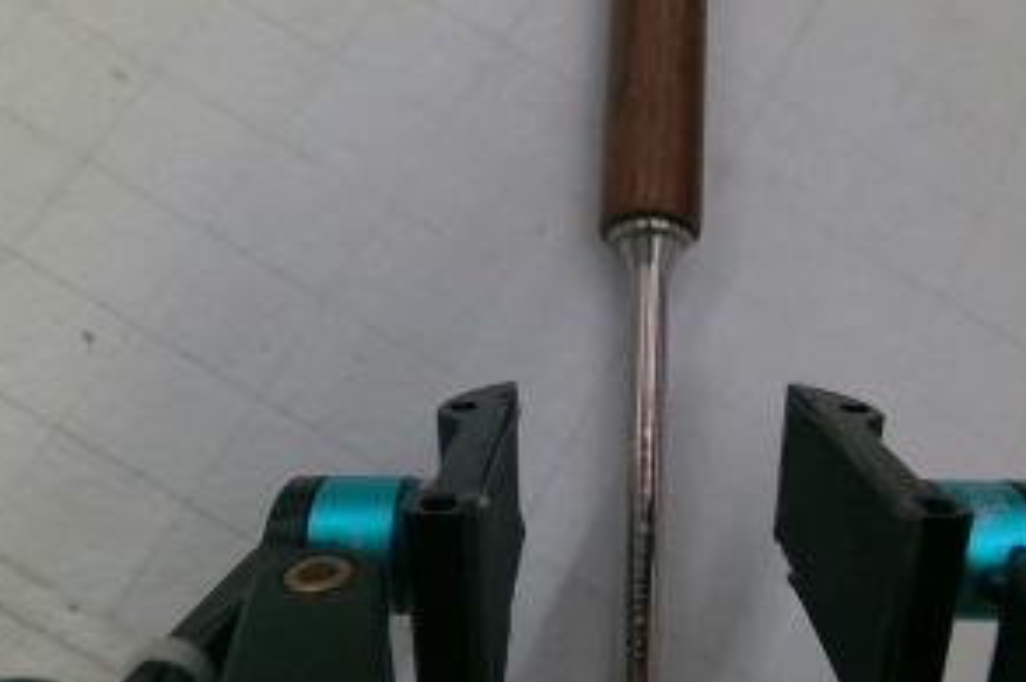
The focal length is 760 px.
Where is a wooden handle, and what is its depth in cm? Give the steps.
Position in the image: (656, 26)
Endpoints: (608, 110), (702, 113)
Span in pixels = sqrt((702 - 608)^2 + (113 - 110)^2) = 94 px
Real span: about 1.6 cm
Depth = focal length * real span / span in pixels = 760 * 1.6 / 94 = 12.9 cm
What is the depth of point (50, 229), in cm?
12.5
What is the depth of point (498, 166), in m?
0.136
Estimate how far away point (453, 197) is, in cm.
13.4
